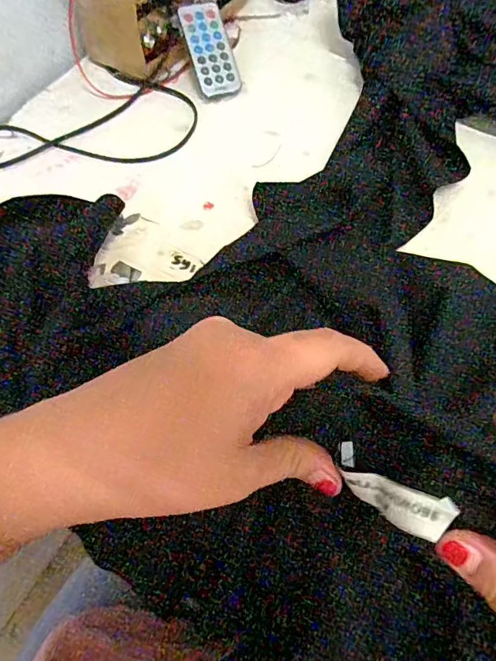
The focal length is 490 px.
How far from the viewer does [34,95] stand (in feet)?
1.516

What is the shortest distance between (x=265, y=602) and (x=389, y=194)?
1.015ft

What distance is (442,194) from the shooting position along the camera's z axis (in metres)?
0.394

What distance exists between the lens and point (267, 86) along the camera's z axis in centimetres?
46.4

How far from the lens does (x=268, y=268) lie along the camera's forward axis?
0.361m

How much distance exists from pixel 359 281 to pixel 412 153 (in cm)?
12.7

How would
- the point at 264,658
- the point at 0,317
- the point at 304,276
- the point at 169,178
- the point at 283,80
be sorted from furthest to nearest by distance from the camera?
the point at 283,80
the point at 169,178
the point at 304,276
the point at 0,317
the point at 264,658

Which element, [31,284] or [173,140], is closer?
[31,284]

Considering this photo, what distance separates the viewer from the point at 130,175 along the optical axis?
0.422 meters

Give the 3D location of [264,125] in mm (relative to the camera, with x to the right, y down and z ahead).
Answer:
(15, -185, 445)

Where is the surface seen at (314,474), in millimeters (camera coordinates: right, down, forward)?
(29, 63, 214)

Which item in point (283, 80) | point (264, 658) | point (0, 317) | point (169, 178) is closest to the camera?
point (264, 658)

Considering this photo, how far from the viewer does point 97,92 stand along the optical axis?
18.09 inches

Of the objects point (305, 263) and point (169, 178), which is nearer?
point (305, 263)

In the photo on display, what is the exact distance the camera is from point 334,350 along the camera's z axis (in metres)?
0.198

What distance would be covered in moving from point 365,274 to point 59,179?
26.4cm

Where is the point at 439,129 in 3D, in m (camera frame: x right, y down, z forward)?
(0.165, -0.174, 0.424)

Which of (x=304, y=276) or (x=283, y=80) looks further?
(x=283, y=80)

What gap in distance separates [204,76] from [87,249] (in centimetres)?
21.3

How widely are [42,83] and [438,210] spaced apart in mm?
376

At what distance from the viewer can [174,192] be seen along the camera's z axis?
41.1 cm

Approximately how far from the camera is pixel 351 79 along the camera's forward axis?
47.1cm

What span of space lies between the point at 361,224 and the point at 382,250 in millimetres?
26
